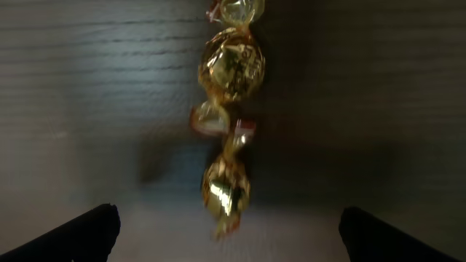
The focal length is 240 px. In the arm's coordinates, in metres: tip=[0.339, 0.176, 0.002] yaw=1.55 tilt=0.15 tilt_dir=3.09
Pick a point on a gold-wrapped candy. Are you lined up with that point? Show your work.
Gold-wrapped candy: at (226, 182)
Spot straight below the gripper: (232, 206)
Error right in the picture ~ -0.002 m
Error up in the picture ~ 0.012 m
Picture right, in the arm's axes = (cos(yaw), sin(yaw)) = (cos(1.55), sin(1.55)) = (0.021, 1.000)
Picture up, in the arm's axes = (-sin(yaw), cos(yaw)) = (-1.000, 0.021)
Move = error right * picture right + error up * picture up = -0.002 * (0.021, 1.000) + 0.012 * (-1.000, 0.021) = (-0.012, -0.002) m
Target = tip + move = (0.339, 0.176) + (-0.012, -0.002) = (0.327, 0.174) m
Distance to move = sqrt((-0.012)**2 + (-0.002)**2) = 0.012 m
Lined up (within 0.02 m)? 0.012 < 0.02, so yes
